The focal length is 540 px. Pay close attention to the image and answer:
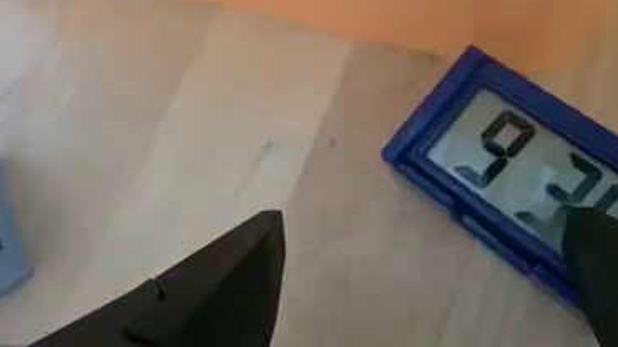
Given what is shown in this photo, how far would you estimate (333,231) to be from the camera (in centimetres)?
13.2

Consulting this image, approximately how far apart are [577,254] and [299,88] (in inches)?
3.16

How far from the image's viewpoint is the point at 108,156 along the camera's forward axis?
15.8 cm

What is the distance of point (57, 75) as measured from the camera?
172 millimetres

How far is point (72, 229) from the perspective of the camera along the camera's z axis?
15.6 cm

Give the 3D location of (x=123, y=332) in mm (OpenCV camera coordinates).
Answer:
(-21, 18, 65)

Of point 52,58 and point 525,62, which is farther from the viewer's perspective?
point 52,58

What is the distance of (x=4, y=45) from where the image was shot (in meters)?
0.182

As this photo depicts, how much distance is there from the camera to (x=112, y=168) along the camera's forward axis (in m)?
0.157

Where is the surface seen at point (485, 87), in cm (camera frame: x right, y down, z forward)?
(4.0, -2.0, 11.7)

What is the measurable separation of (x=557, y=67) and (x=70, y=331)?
0.371 ft

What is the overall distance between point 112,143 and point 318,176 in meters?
0.063

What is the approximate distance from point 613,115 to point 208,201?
0.102 metres

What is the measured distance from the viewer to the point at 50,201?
0.160m

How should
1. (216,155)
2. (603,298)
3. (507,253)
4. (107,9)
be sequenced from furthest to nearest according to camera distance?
1. (107,9)
2. (216,155)
3. (507,253)
4. (603,298)

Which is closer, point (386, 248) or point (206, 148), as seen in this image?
point (386, 248)

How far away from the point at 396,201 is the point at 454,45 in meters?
0.042

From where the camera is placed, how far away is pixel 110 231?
0.497 ft

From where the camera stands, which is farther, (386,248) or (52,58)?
(52,58)

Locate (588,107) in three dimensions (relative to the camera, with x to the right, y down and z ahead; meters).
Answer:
(0.066, -0.016, 0.120)

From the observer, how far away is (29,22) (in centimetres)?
18.2

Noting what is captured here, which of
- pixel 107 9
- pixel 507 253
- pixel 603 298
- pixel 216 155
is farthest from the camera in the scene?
pixel 107 9

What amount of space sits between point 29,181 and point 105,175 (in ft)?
0.082
